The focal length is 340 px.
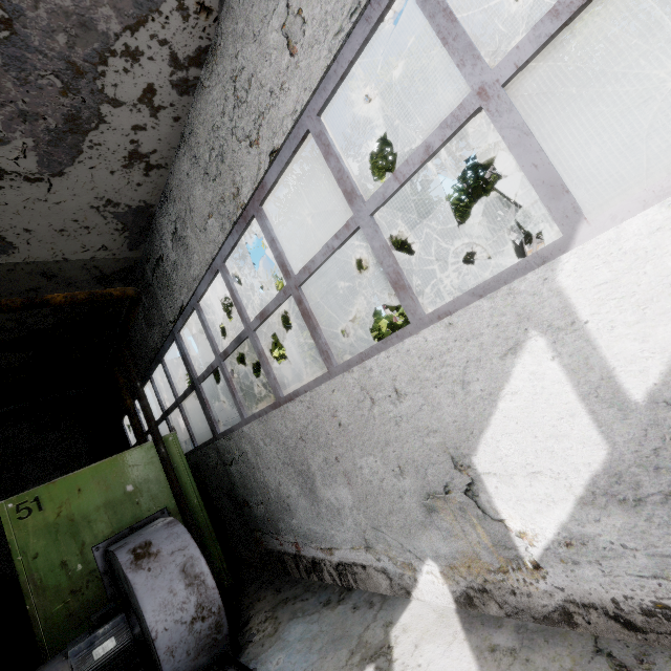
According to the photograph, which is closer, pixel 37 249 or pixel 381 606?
pixel 381 606

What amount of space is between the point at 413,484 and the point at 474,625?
1281 mm

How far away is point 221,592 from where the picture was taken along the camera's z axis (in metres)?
4.89

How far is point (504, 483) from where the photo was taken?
8.98ft

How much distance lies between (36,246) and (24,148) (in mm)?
2129

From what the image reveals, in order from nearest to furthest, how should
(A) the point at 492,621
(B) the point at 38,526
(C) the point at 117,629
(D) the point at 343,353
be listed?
(A) the point at 492,621 < (C) the point at 117,629 < (B) the point at 38,526 < (D) the point at 343,353

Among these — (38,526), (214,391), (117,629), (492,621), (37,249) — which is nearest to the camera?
(492,621)

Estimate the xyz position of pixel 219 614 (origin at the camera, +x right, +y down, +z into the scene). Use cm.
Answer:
(-121, 292, 351)

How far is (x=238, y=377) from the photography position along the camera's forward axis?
79.5ft

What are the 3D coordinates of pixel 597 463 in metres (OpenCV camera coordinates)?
(1.76, 0.87, 2.26)

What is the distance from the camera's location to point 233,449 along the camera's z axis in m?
6.19

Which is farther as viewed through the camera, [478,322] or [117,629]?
[117,629]

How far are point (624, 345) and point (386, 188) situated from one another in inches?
82.2

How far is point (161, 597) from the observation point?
10.8 ft

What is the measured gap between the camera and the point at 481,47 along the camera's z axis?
550 centimetres

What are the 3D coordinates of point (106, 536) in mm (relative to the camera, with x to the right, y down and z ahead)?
(-2958, 2592, 4332)

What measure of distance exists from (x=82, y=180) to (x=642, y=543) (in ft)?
24.4

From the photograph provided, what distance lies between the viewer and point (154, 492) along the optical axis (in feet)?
15.8

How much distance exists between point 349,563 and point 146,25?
22.5 feet

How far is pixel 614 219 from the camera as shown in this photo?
197 centimetres

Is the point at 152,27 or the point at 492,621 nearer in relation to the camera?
the point at 492,621

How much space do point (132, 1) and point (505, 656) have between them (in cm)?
693

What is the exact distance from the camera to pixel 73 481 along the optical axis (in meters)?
4.36
